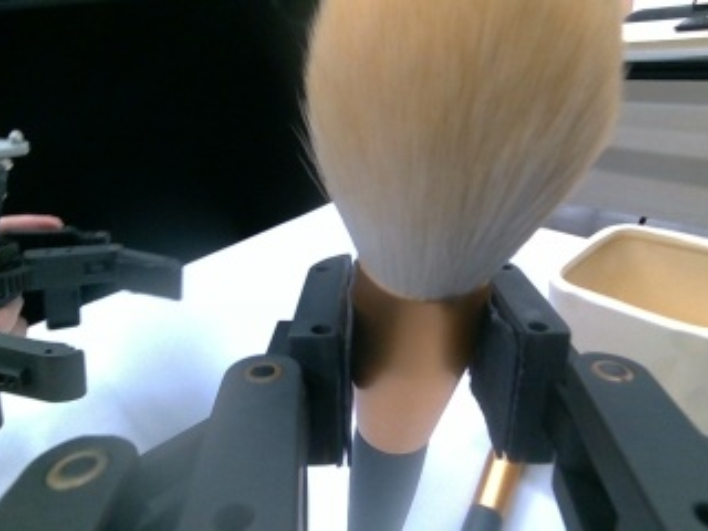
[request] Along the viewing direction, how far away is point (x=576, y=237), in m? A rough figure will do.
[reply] About 0.52 m.
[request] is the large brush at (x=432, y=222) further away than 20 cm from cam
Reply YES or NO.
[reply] NO
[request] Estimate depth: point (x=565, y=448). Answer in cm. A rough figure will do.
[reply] Roughly 7 cm.
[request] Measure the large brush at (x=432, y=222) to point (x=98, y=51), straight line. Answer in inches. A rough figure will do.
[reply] Around 50 in.
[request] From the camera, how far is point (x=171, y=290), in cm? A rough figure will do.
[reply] It's roughly 29 cm from the lens.
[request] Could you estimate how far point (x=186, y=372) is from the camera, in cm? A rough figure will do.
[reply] Its depth is about 38 cm.
